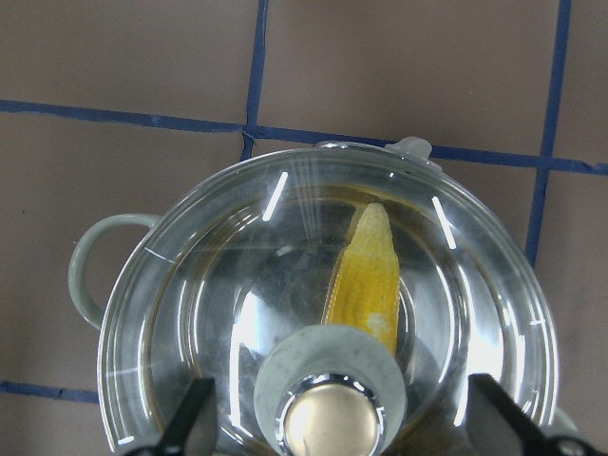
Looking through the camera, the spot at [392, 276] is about twenty-eight centimetres away.
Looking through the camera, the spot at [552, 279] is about thirty-six centimetres away.
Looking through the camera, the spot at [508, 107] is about thirty-six centimetres away.
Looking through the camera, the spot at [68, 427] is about thirty-eight centimetres away.
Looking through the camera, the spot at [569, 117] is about thirty-six centimetres away.
